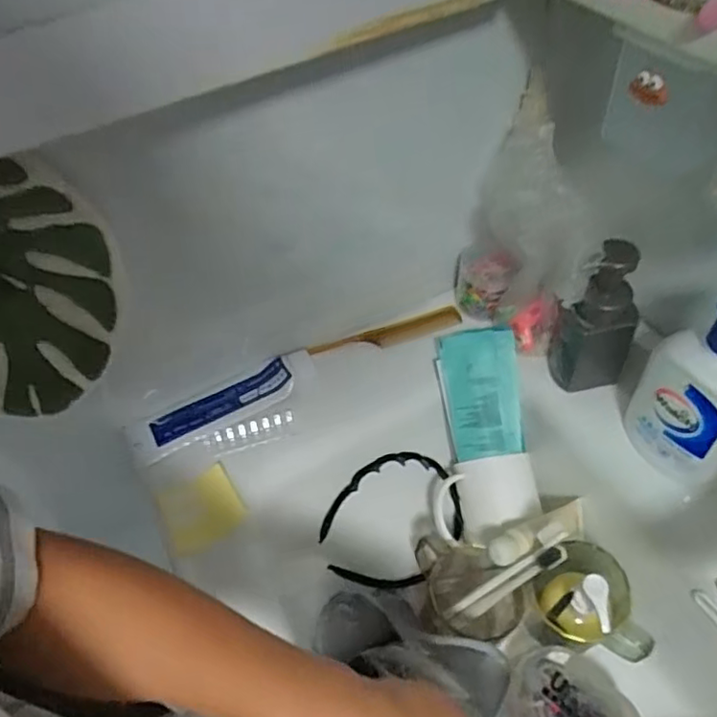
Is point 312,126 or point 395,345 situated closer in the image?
point 312,126

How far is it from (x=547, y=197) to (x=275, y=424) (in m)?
0.34

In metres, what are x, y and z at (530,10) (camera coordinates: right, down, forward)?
(0.128, -0.260, 0.462)

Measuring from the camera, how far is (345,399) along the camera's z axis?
0.66m

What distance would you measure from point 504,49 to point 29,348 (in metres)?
0.45

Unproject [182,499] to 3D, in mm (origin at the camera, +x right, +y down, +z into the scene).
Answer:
(-162, 130, 570)

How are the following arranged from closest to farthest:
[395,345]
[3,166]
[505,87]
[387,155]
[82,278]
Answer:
1. [3,166]
2. [82,278]
3. [505,87]
4. [387,155]
5. [395,345]

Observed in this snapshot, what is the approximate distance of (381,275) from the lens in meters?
0.75

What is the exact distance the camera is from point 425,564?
636mm

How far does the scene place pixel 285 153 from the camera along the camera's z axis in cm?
54.7

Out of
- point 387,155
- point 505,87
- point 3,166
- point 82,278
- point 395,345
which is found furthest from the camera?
point 395,345

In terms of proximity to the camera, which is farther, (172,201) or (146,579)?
(172,201)

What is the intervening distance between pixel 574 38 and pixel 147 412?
526 mm

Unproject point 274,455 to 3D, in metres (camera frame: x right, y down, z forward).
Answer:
(-0.084, 0.097, 0.619)

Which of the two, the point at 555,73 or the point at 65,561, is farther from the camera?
the point at 555,73

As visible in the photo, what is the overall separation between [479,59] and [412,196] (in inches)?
7.02

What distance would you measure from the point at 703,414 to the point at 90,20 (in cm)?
49.1

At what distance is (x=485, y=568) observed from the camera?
0.61 metres

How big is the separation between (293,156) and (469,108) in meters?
0.16

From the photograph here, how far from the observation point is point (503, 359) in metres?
0.62

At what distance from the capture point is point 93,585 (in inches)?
12.59

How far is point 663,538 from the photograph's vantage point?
0.56 meters

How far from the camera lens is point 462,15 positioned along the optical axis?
436 millimetres
